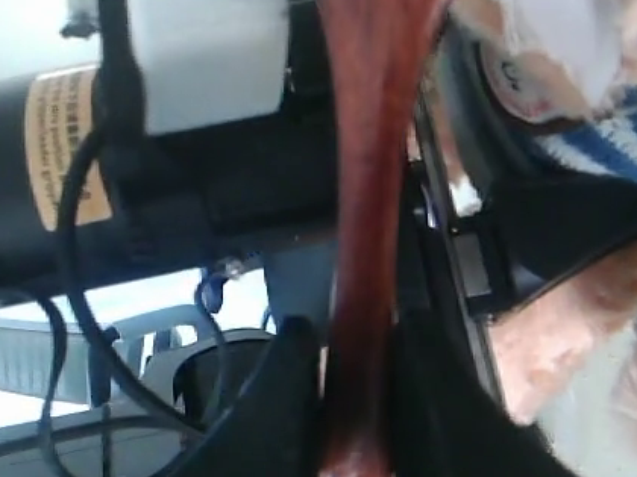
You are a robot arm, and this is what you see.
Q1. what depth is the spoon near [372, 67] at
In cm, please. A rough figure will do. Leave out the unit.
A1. 11

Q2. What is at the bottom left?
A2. It looks like grey plastic chairs.

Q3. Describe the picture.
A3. A long reddish-brown utensil-like object runs down the middle between blurry black gripper fingers, with black equipment and cables on the left and a blue and white striped cloth at the upper right.

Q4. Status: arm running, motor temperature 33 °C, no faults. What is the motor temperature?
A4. 33 °C

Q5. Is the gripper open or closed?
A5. Closed on an object

